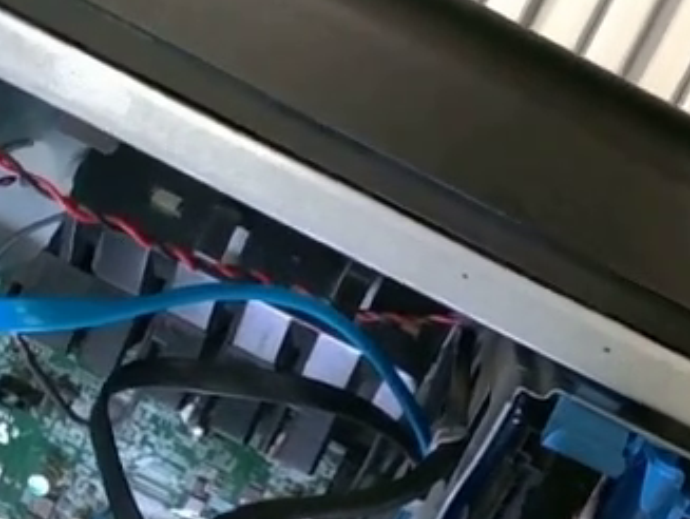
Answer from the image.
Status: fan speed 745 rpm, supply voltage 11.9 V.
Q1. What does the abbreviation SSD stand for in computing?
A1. Solid-state drive

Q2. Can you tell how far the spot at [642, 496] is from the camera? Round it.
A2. 0.18 metres

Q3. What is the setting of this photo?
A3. It shows the inside of an open electronics case with a green circuit board and cables.

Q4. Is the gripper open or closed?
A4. Can't tell; no gripper is visible

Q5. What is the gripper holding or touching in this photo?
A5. No gripper can be seen in the photo, so nothing is seen being held or touched.

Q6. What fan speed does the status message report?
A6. 745 rpm

